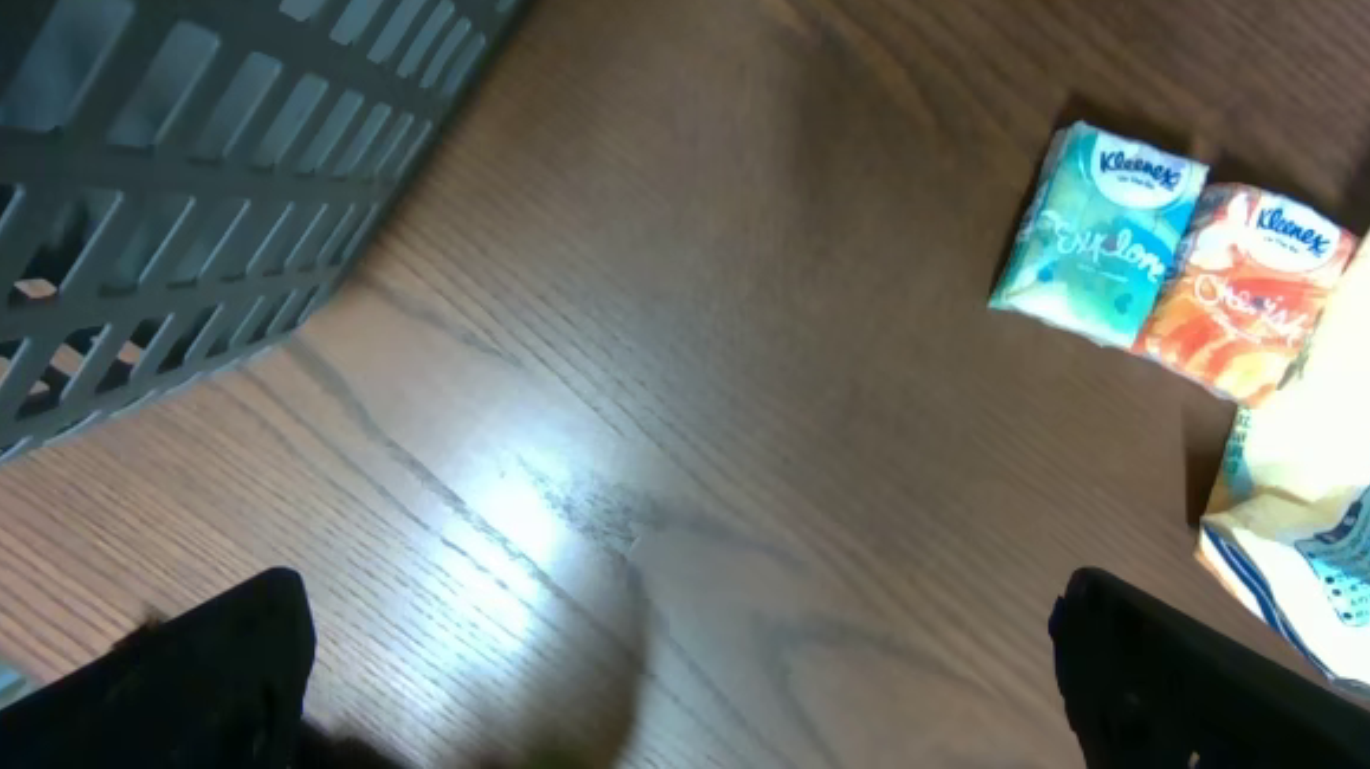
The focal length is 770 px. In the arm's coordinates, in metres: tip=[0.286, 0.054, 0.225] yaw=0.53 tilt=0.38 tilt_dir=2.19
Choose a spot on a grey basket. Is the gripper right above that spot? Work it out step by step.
Grey basket: pixel (192, 74)
Spot straight below the gripper: (691, 382)
Gap right in the image ≈ -0.098 m
Gap up in the image ≈ 0.082 m
Image right, in the arm's axes = (cos(yaw), sin(yaw)) = (cos(0.53), sin(0.53)) = (0.863, 0.506)
Image up, in the arm's axes = (-sin(yaw), cos(yaw)) = (-0.506, 0.863)
Move = gap right × image right + gap up × image up = -0.098 × (0.863, 0.506) + 0.082 × (-0.506, 0.863) = (-0.126, 0.021) m
New position = tip + move = (0.286, 0.054) + (-0.126, 0.021) = (0.160, 0.075) m
Length of the move = √((-0.126)² + 0.021²) = 0.128 m
Lined up (within 0.02 m)? 0.128 ≥ 0.02, so no
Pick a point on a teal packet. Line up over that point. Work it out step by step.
Teal packet: pixel (1120, 190)
Spot straight below the gripper: (691, 382)
Gap right in the image ≈ 0.158 m
Gap up in the image ≈ 0.077 m
Image right, in the arm's axes = (cos(yaw), sin(yaw)) = (cos(0.53), sin(0.53)) = (0.863, 0.506)
Image up, in the arm's axes = (-sin(yaw), cos(yaw)) = (-0.506, 0.863)
Move = gap right × image right + gap up × image up = 0.158 × (0.863, 0.506) + 0.077 × (-0.506, 0.863) = (0.097, 0.146) m
New position = tip + move = (0.286, 0.054) + (0.097, 0.146) = (0.383, 0.200) m
Length of the move = √(0.097² + 0.146²) = 0.175 m
Lined up to begin with (within 0.02 m)? 0.175 ≥ 0.02, so no
